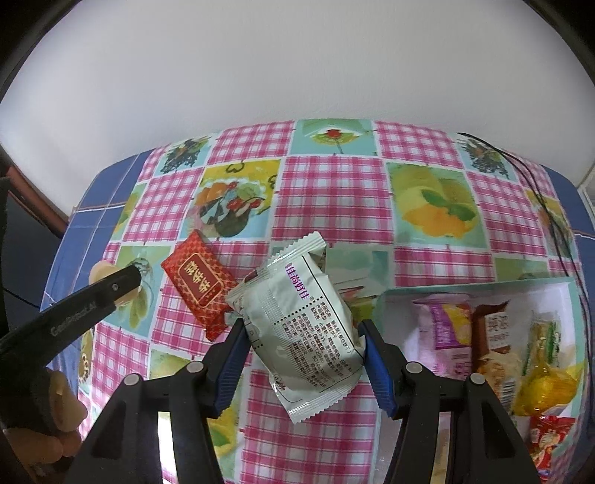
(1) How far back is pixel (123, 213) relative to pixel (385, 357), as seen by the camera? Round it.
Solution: 0.22 m
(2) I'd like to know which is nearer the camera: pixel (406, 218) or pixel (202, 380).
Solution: pixel (202, 380)
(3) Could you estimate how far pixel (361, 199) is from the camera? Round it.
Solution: 0.23 m
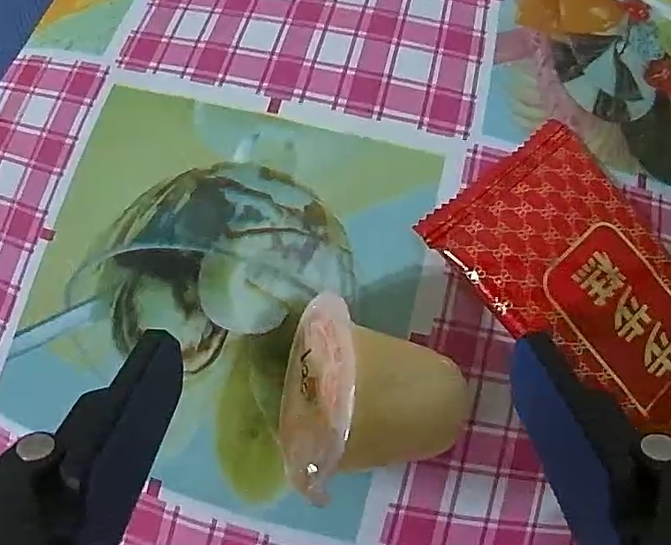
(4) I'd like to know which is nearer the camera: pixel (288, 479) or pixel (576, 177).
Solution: pixel (288, 479)
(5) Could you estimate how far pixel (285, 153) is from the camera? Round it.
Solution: 0.16 m
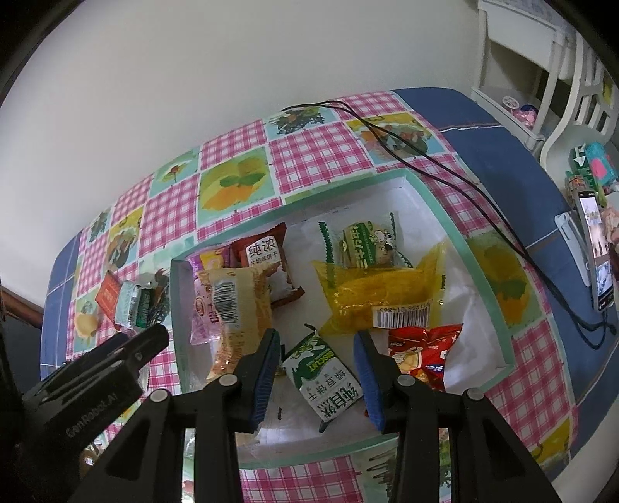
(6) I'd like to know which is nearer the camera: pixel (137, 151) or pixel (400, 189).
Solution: pixel (400, 189)
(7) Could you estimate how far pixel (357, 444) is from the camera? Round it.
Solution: 0.15 m
